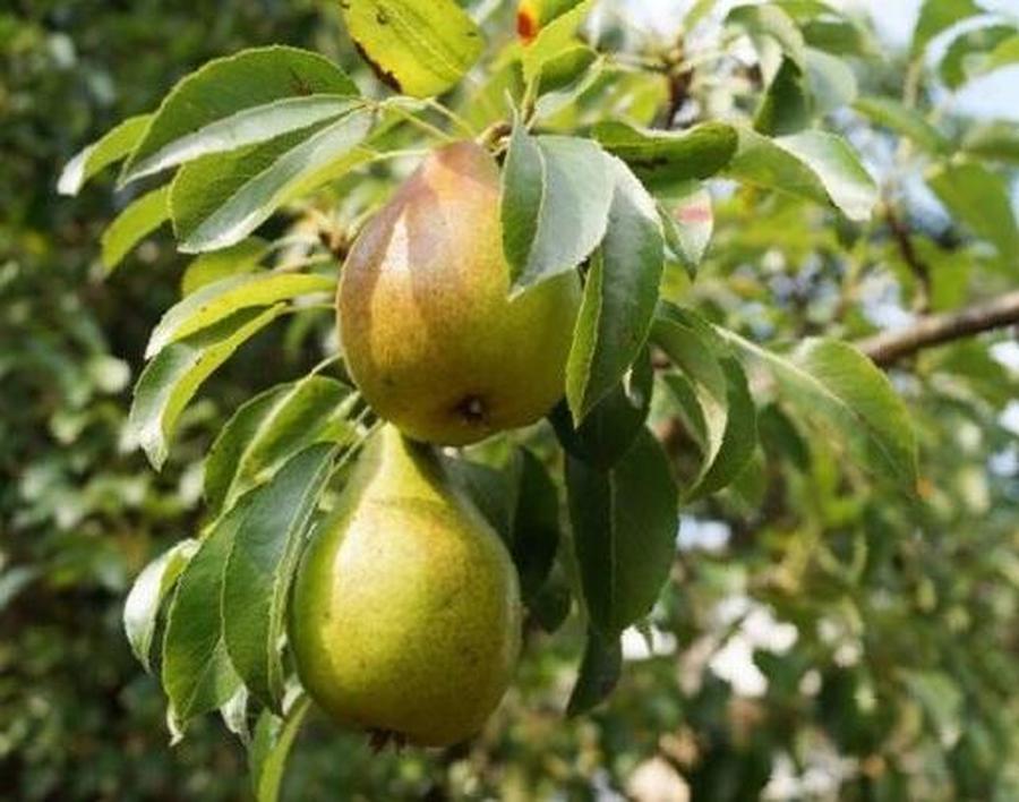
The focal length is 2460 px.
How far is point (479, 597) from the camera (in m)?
0.703
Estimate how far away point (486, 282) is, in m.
0.674
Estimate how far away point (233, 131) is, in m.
0.720
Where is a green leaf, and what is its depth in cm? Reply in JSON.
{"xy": [271, 570], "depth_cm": 70.7}
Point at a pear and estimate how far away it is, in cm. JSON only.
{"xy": [407, 603], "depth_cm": 69.2}
